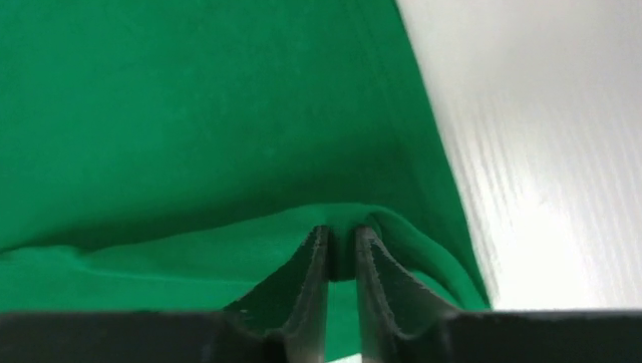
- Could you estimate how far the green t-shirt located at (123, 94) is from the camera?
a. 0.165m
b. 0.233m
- b. 0.233m
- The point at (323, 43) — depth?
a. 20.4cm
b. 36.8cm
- a. 20.4cm
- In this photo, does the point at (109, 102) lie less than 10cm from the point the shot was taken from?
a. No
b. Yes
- a. No
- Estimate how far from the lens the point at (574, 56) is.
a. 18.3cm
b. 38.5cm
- a. 18.3cm
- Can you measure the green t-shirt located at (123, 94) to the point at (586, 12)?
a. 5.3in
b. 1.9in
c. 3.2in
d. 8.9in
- d. 8.9in
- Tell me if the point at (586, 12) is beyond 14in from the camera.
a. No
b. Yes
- a. No
